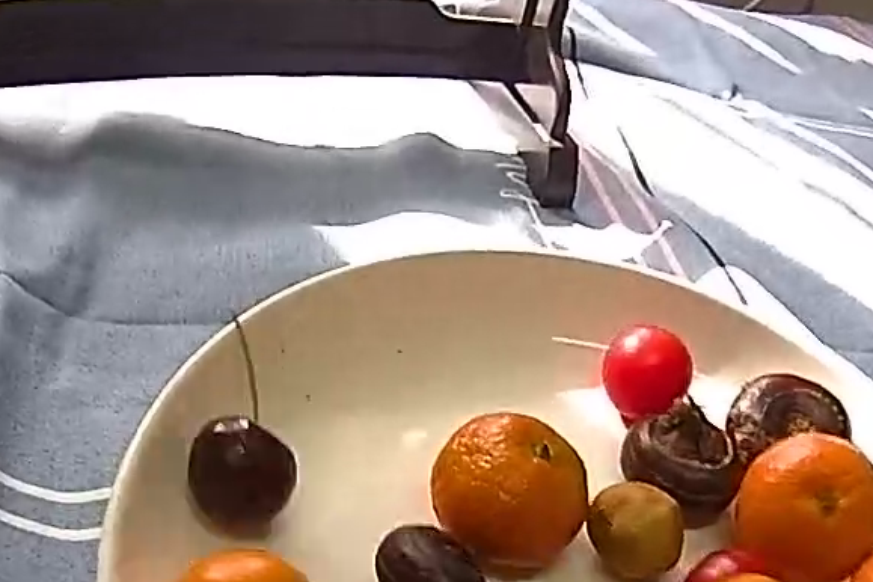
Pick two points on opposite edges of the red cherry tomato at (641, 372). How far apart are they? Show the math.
Real size: about 3.0 cm
Edge pixels: (605, 391), (687, 350)
Size in pixels = sqrt((687 - 605)^2 + (391 - 350)^2) = 92 px
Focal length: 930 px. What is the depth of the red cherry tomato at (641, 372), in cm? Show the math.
Distance = focal length * real size / size in pixels = 930 * 3.0 / 92 = 30.3 cm
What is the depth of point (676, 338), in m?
0.303
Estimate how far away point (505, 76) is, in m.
0.446
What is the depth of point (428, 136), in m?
0.443
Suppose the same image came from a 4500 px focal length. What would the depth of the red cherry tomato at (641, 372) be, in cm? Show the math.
Distance = focal length * real size / size in pixels = 4500 * 3.0 / 92 = 146.7 cm
